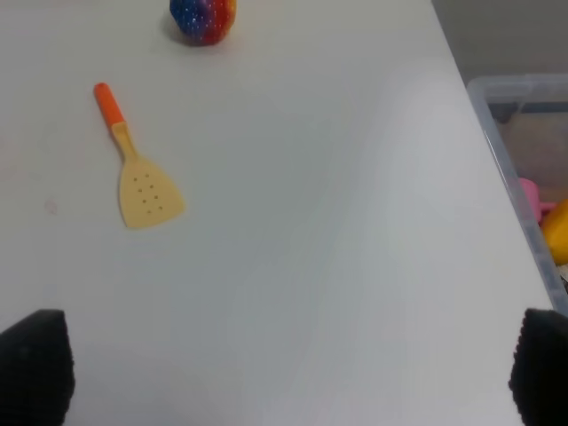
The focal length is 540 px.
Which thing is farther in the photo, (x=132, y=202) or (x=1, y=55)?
(x=1, y=55)

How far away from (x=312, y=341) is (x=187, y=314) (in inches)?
3.69

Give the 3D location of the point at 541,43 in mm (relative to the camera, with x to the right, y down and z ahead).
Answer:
(344, -229, 735)

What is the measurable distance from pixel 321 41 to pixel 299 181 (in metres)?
0.195

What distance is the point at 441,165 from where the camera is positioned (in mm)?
495

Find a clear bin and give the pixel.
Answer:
(524, 169)

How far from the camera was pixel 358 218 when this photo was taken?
457 millimetres

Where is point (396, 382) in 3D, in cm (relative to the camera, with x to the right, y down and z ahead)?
(7.6, 11.6, 37.5)

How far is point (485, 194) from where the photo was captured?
47.7 cm

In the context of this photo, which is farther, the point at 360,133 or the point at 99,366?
the point at 360,133

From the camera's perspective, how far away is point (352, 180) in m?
0.480

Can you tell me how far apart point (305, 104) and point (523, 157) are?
30.3cm

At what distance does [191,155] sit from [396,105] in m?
0.209

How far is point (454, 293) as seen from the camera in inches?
16.48

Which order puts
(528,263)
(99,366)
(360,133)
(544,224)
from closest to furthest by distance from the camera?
(99,366) → (528,263) → (360,133) → (544,224)

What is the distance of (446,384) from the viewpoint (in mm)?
375

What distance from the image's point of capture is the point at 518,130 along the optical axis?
627mm

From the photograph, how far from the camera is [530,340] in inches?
4.57
